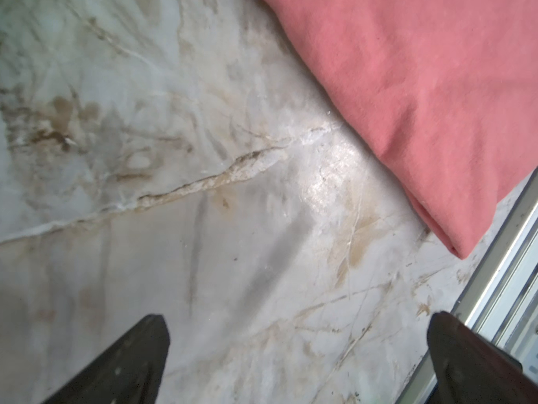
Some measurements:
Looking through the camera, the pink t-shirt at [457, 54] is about 0.135 meters away.
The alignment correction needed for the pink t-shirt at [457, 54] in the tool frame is 0.080 meters to the right and 0.078 meters up.
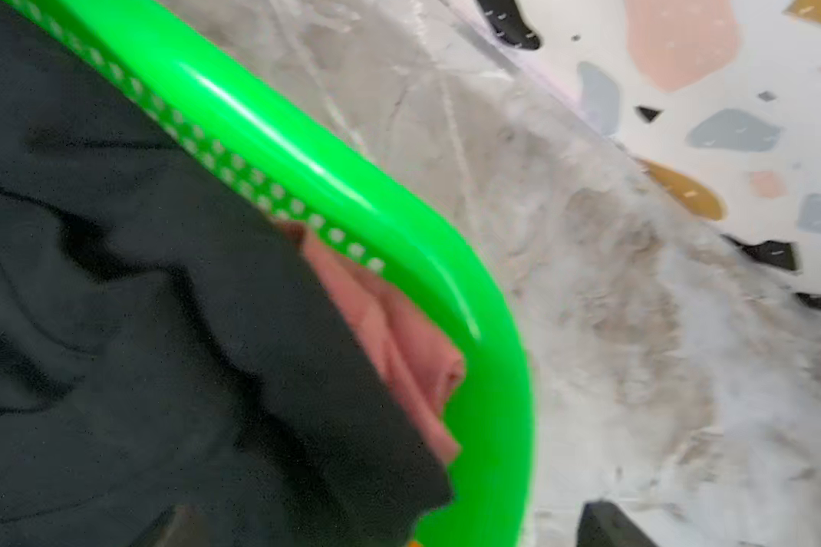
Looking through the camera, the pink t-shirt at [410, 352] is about 0.137 meters away.
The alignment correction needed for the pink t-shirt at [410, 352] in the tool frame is 0.003 meters to the right and 0.001 meters up.
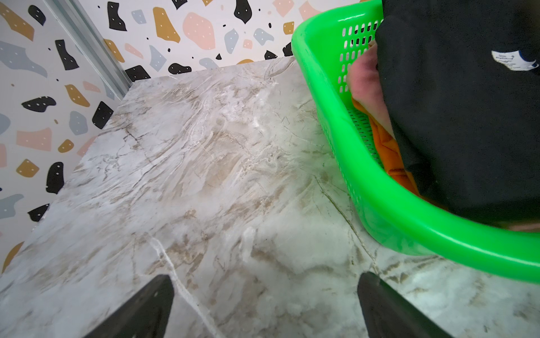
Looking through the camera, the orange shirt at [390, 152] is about 0.183 meters away.
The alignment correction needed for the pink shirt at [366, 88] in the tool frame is 0.104 meters to the right and 0.074 meters up.
